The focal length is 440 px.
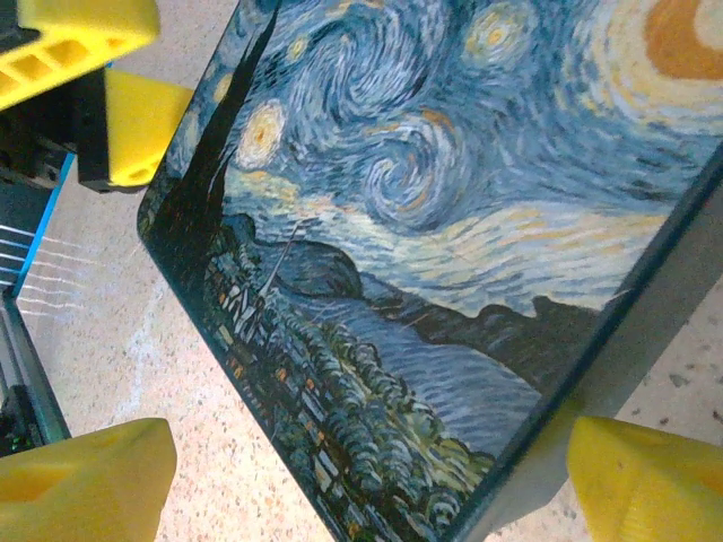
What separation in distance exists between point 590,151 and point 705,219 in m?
0.020

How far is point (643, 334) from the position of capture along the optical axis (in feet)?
0.281

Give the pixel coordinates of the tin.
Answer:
(452, 225)

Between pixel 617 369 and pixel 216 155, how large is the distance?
0.134 metres

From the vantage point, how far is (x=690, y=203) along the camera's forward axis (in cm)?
6.4

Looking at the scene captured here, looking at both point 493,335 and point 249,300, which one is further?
point 249,300

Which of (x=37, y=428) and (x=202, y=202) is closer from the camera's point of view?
(x=202, y=202)

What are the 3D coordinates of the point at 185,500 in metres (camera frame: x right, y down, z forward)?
(-0.097, 0.123, 0.239)

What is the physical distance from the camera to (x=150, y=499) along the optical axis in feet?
0.283

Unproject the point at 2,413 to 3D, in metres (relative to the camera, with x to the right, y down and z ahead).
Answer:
(-0.355, 0.136, 0.431)

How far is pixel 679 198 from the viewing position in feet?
0.213

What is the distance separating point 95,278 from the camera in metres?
0.397

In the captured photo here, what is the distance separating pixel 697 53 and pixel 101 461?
11.4 centimetres

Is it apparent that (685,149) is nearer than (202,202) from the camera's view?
Yes

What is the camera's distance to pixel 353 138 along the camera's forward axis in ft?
0.361

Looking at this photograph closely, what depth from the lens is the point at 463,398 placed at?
0.079 m

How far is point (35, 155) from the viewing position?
0.195 m

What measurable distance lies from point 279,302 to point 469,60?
7.1cm
